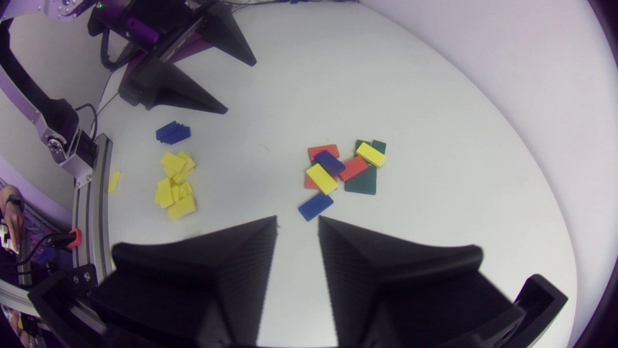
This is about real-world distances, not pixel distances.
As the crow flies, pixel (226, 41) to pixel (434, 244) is 14.4 inches.
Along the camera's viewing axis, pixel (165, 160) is 11.1 inches out.
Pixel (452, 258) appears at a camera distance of 1.9 inches.
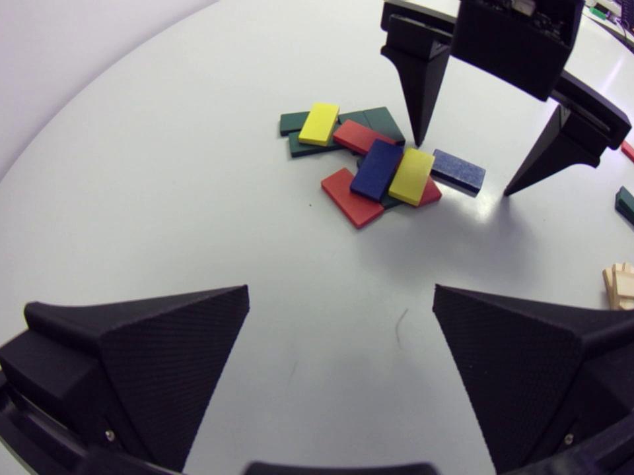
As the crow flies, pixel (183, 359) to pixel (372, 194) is 5.8 inches.
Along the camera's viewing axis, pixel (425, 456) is 4.9 inches out.
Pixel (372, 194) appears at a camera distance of 7.2 inches.
